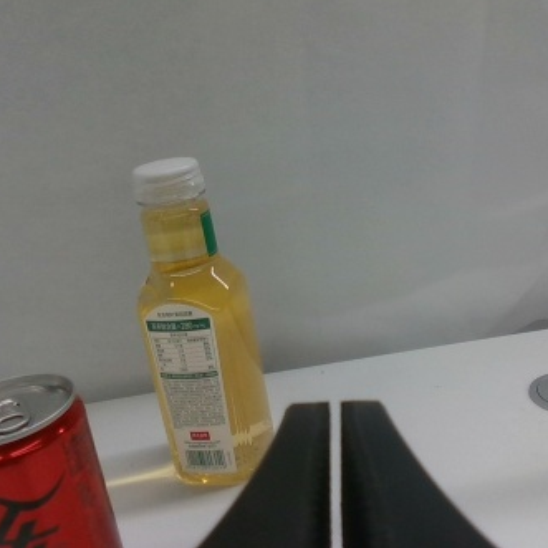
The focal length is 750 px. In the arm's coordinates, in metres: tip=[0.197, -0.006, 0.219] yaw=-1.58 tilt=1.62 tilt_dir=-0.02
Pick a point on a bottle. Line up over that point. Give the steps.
Bottle: at (192, 307)
Going straight down, the gripper lands: below the picture
Error right in the picture ≈ -0.084 m
Error up in the picture ≈ 0.299 m
Picture right, in the arm's axes = (cos(yaw), sin(yaw)) = (cos(-1.58), sin(-1.58)) = (-0.009, -1.000)
Picture up, in the arm's axes = (-sin(yaw), cos(yaw)) = (1.000, -0.009)
Move = error right × picture right + error up × picture up = -0.084 × (-0.009, -1.000) + 0.299 × (1.000, -0.009) = (0.300, 0.081) m
Goal = tip + move = (0.197, -0.006) + (0.300, 0.081) = (0.497, 0.075) m
Distance to move = √(0.300² + 0.081²) = 0.311 m
Already lined up (within 0.02 m)? 0.311 ≥ 0.02, so no
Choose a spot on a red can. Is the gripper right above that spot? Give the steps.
Red can: at (17, 447)
Going straight down, the gripper lands: below the picture
Error right in the picture ≈ -0.136 m
Error up in the picture ≈ 0.163 m
Picture right, in the arm's axes = (cos(yaw), sin(yaw)) = (cos(-1.58), sin(-1.58)) = (-0.009, -1.000)
Picture up, in the arm's axes = (-sin(yaw), cos(yaw)) = (1.000, -0.009)
Move = error right × picture right + error up × picture up = -0.136 × (-0.009, -1.000) + 0.163 × (1.000, -0.009) = (0.164, 0.135) m
Goal = tip + move = (0.197, -0.006) + (0.164, 0.135) = (0.361, 0.129) m
Distance to move = √(0.164² + 0.135²) = 0.212 m
Lined up (within 0.02 m)? 0.212 ≥ 0.02, so no
